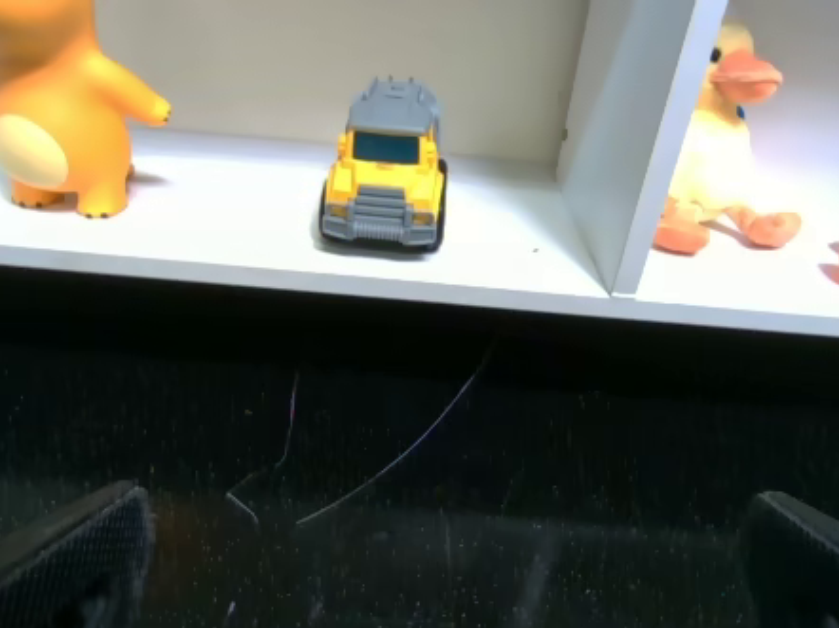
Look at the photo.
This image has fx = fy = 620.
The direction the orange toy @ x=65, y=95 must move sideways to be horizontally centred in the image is right.
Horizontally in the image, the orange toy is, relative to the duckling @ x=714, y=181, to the left.
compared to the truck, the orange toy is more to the left in this shot.
